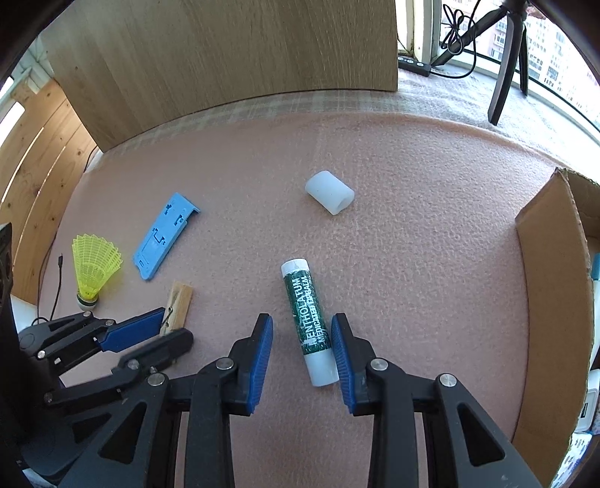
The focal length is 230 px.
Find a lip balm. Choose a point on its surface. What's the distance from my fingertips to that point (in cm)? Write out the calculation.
Where the fingertips would meet: pixel (303, 324), depth ≈ 12.9 cm
Lip balm: pixel (313, 336), depth ≈ 11.1 cm
Forward = object depth - fingertip depth = 11.1 - 12.9 = -1.8 cm
Right of the fingertips ≈ 0.5 cm
Down from the fingertips ≈ 0.1 cm
Straight-line distance = √(forward² + right² + down²) = √((-1.8)² + 0.5² + 0.1²) = 1.9 cm
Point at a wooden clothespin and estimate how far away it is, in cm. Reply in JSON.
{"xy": [176, 311], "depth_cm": 14.3}
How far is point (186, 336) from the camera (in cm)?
13.5
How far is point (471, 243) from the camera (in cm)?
12.2
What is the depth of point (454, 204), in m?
0.132
